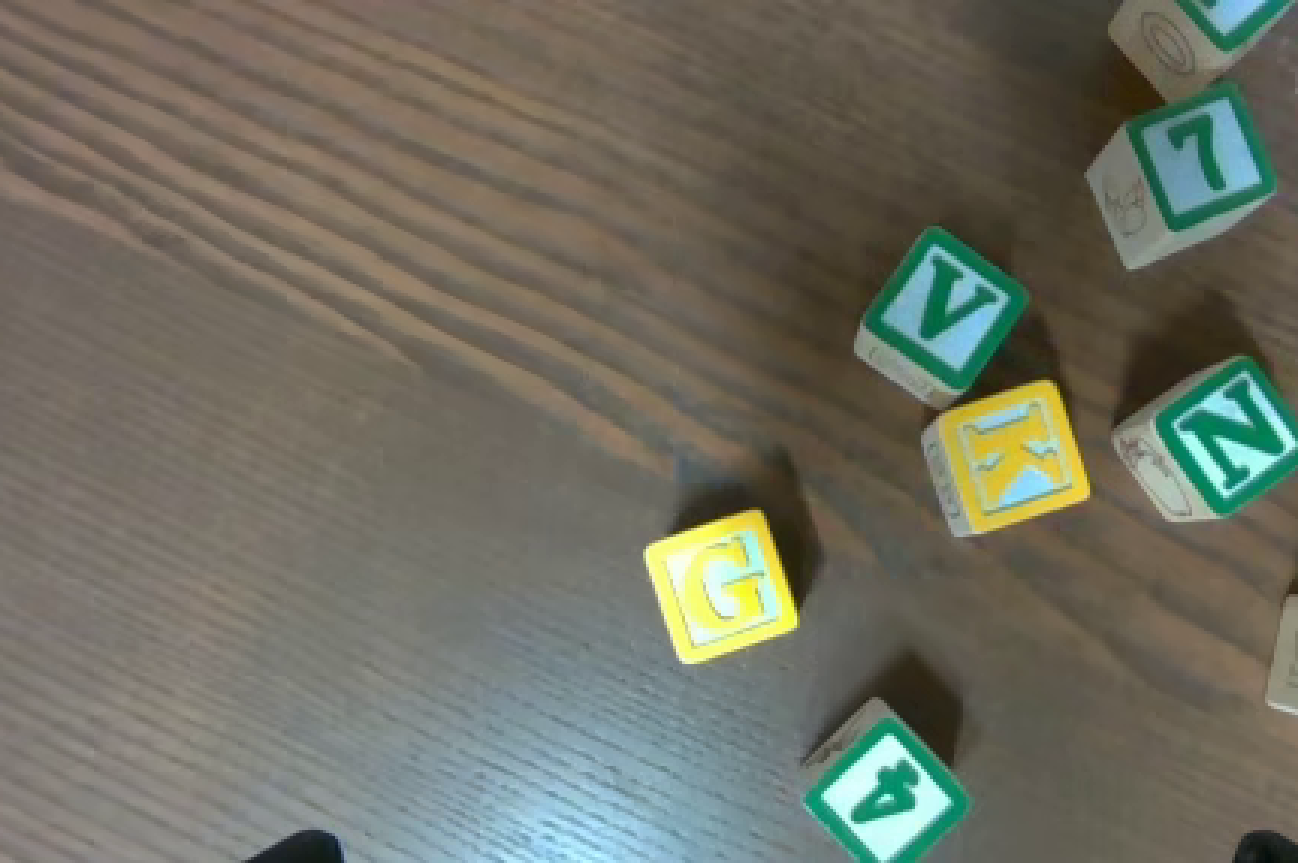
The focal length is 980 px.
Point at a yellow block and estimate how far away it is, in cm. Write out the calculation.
Pixel: (719, 583)
Opposite edges: (700, 526), (742, 645)
Size in the image = √((742 - 700)² + (645 - 526)²) = 126 px
Actual size ≈ 3.0 cm
Depth = focal length × actual size / size in the image = 980 × 3.0 / 126 = 23.3 cm
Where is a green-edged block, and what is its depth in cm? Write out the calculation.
Pixel: (885, 801)
Opposite edges: (841, 843), (935, 754)
Size in the image = √((935 - 841)² + (843 - 754)²) = 129 px
Actual size ≈ 3.1 cm
Depth = focal length × actual size / size in the image = 980 × 3.1 / 129 = 23.6 cm
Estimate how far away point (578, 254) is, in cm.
26.4
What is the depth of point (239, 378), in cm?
26.4
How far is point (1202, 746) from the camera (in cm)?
26.2
